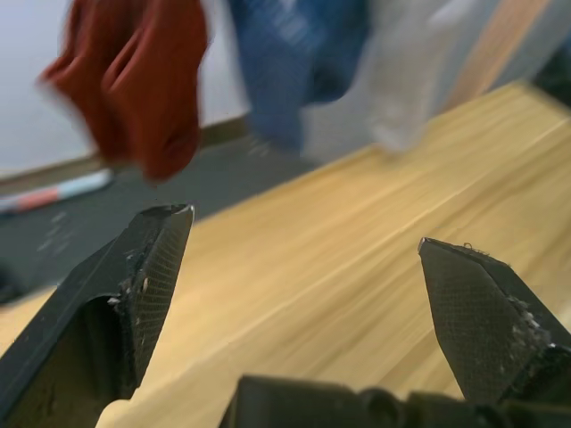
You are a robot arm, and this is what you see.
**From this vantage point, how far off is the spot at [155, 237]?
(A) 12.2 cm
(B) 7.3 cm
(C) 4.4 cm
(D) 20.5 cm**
B

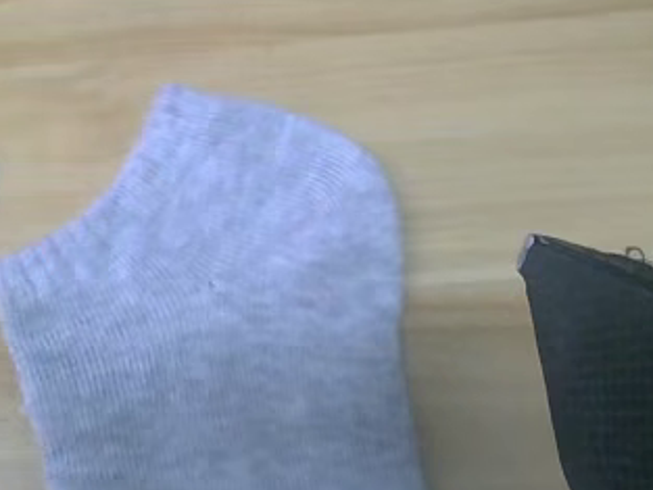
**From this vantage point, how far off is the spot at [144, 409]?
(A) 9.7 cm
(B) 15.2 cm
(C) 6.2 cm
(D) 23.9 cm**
B

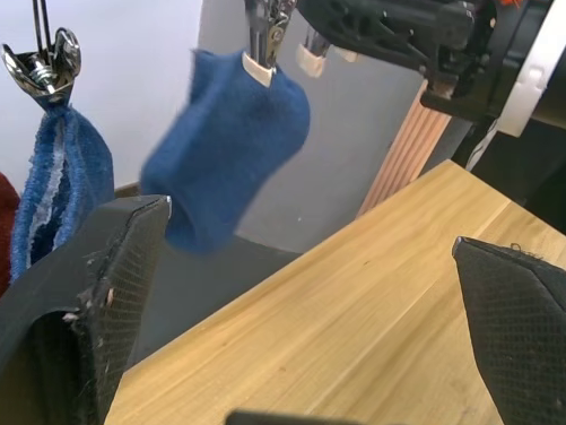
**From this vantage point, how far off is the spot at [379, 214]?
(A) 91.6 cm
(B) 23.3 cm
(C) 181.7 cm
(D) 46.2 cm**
D

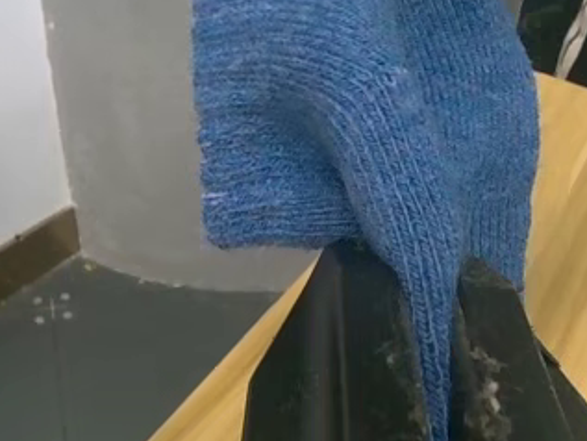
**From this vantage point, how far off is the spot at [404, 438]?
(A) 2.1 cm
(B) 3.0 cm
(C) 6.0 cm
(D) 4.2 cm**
C

